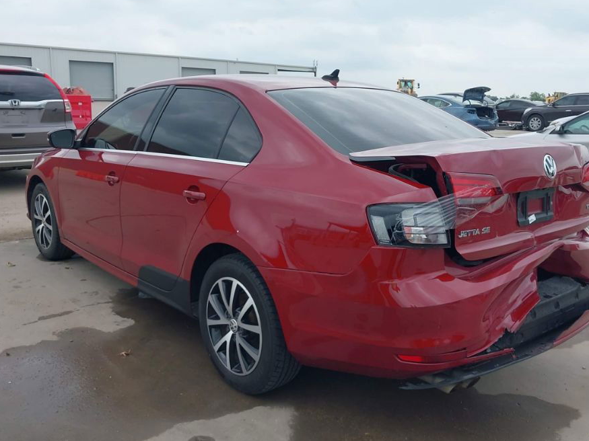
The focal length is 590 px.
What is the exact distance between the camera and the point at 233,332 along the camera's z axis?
9.98ft

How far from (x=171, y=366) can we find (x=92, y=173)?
5.37 ft

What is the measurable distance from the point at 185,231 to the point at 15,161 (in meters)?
5.95

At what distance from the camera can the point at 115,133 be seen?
4.19 m

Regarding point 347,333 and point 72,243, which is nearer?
point 347,333

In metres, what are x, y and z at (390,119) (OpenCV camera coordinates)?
(0.53, -0.55, 3.20)

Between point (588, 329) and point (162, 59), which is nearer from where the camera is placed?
point (588, 329)

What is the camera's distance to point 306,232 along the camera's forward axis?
101 inches

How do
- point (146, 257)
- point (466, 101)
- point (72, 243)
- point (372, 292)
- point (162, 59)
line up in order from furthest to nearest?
point (162, 59), point (466, 101), point (72, 243), point (146, 257), point (372, 292)

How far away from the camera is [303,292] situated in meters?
2.59

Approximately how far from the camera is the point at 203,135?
11.0 feet

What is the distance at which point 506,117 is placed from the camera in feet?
81.3

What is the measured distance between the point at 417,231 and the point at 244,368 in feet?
4.02

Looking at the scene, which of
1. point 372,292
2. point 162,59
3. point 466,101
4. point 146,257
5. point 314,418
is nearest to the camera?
point 372,292

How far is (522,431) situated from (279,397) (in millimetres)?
1198

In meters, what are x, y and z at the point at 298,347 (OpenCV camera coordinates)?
(0.02, 0.58, 2.69)

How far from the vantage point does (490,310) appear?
7.98ft

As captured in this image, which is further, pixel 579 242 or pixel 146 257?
pixel 146 257

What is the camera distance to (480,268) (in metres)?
2.46

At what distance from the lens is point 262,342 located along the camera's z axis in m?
2.84

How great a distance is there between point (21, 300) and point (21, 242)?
1763 mm

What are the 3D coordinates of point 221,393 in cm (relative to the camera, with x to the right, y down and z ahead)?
(-38, 90, 309)

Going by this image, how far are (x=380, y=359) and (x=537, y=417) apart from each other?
40.5 inches
